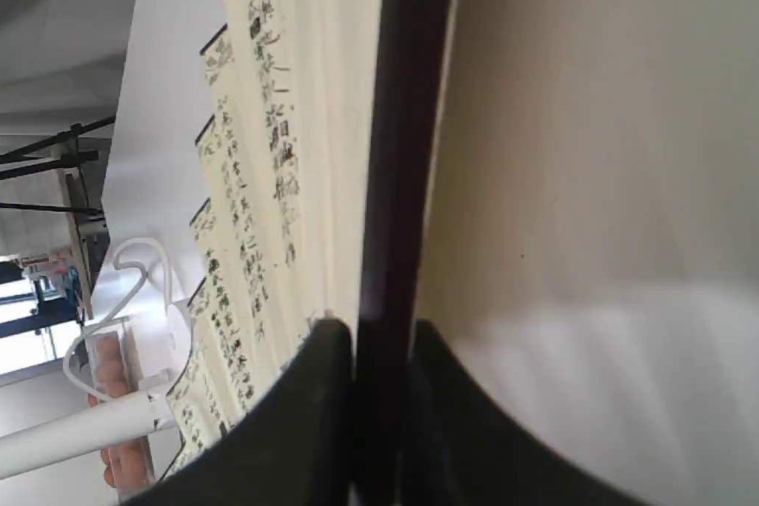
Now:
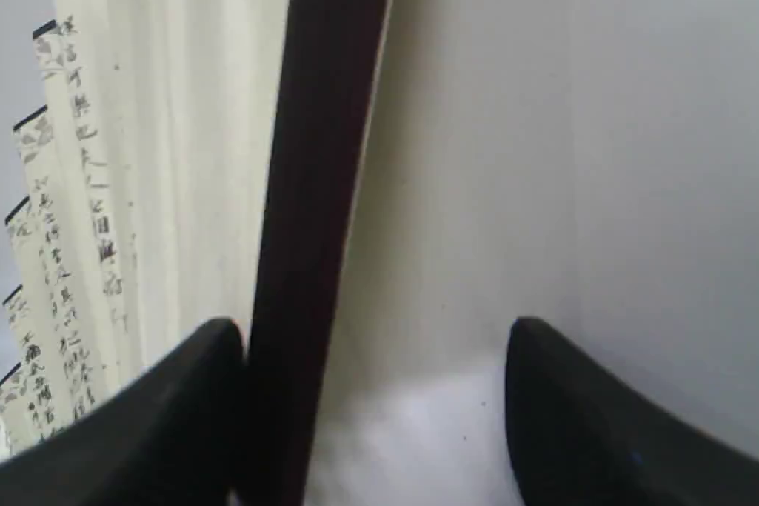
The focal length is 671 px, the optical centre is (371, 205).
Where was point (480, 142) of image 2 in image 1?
out of view
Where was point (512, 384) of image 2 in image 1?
on the gripper
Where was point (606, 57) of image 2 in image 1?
out of view
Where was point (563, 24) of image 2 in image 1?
out of view
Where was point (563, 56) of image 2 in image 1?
out of view
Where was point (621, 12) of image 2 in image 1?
out of view
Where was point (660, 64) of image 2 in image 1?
out of view
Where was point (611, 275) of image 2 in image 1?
out of view
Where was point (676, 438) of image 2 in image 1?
on the gripper
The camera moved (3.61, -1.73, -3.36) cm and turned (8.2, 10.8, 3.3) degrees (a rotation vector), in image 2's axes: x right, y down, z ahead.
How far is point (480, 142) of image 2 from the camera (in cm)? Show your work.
In image 1: out of view, so can't triangulate
Depth by eye ~ 12.5 cm
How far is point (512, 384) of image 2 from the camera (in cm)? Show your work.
In image 1: it moves with the camera, so can't triangulate
Depth by eye ~ 11.3 cm
